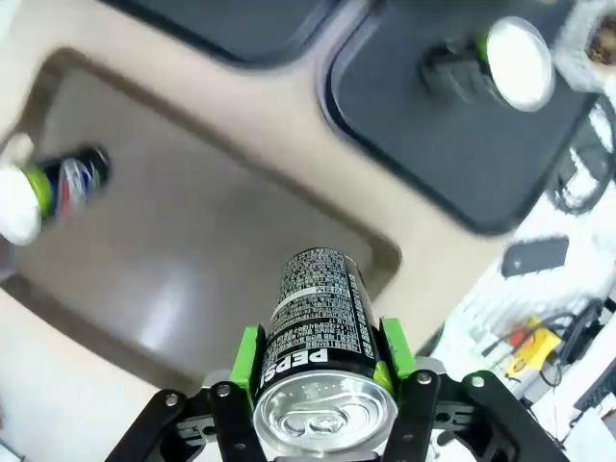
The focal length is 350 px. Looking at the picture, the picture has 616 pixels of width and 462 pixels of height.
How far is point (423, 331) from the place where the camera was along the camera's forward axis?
0.39 m

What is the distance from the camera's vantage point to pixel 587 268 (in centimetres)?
58.1

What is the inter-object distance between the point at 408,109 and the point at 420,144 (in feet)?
0.11

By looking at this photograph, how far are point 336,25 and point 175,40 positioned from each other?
13.5 centimetres

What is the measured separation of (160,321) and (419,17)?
0.39 metres

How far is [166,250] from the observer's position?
0.31m

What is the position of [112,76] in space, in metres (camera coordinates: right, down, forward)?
(-0.176, -0.150, 0.241)

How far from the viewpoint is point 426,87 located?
274mm

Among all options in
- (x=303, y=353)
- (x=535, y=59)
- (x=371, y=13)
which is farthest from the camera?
(x=371, y=13)

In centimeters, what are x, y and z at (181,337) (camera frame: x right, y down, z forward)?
(-14.6, 9.7, 35.3)

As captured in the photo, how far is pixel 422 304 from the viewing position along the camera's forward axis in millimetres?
370

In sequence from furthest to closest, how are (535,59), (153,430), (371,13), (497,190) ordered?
(497,190) > (371,13) > (535,59) > (153,430)

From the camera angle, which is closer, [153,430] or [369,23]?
[153,430]

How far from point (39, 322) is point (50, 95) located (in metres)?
0.27

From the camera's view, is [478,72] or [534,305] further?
[534,305]

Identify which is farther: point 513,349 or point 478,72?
point 513,349

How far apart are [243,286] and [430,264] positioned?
192 mm

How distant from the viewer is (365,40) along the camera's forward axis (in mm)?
254

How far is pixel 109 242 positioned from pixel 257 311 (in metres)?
0.17

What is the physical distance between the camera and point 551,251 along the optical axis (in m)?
0.53

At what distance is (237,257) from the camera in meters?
0.32

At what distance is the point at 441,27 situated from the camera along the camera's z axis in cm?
25.2

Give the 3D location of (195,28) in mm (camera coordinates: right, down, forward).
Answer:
(-98, -182, 235)
